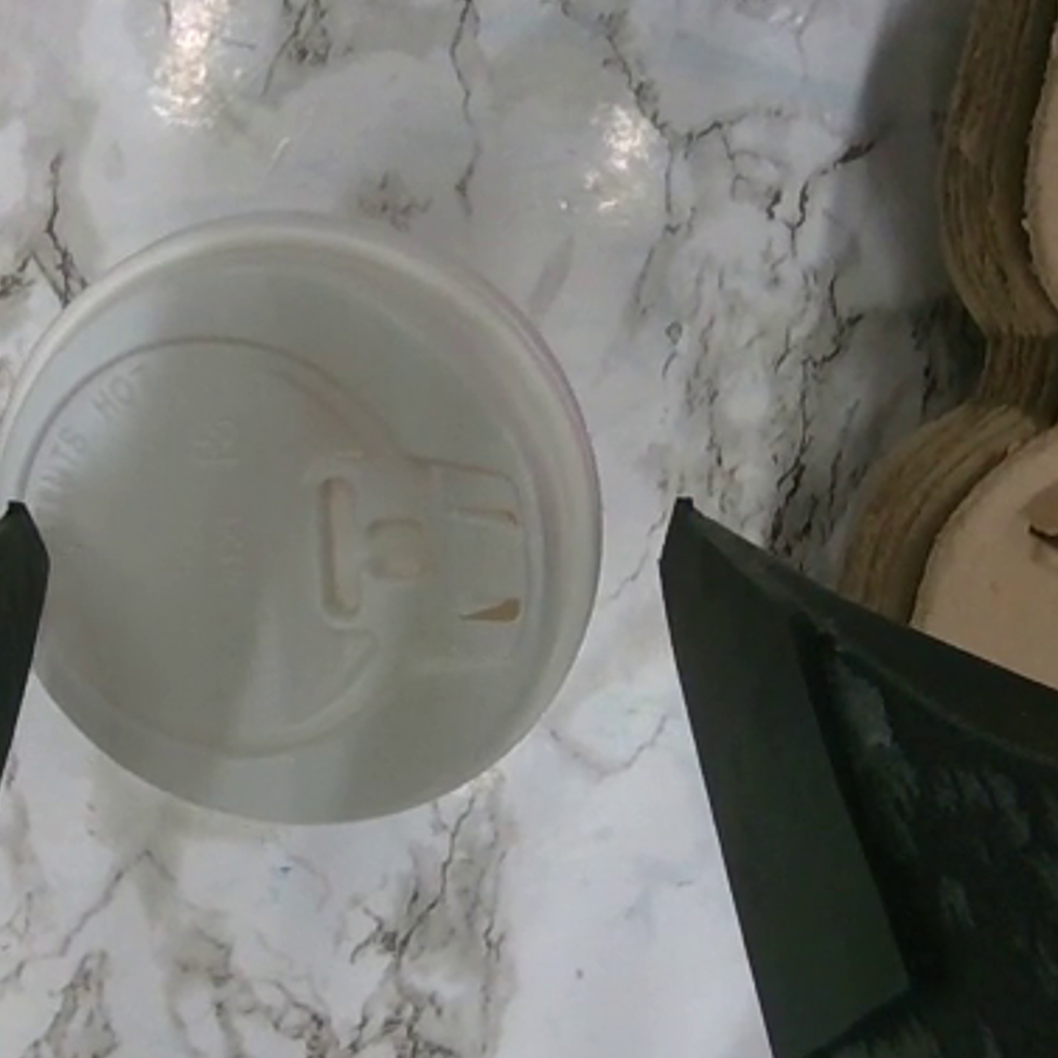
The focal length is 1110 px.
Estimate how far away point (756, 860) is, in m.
0.115
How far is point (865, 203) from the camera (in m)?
0.255
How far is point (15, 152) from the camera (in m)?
0.265
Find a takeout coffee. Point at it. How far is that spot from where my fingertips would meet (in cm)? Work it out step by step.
Where the fingertips would meet: at (347, 550), depth: about 14.9 cm
Takeout coffee: at (304, 512), depth: about 14.8 cm
Forward = object depth - fingertip depth = 14.8 - 14.9 = -0.1 cm
Right of the fingertips: about -0.6 cm
Down from the fingertips: about -0.5 cm
Distance = sqrt(forward^2 + right^2 + down^2) = sqrt((-0.1)^2 + (-0.6)^2 + (-0.5)^2) = 0.8 cm
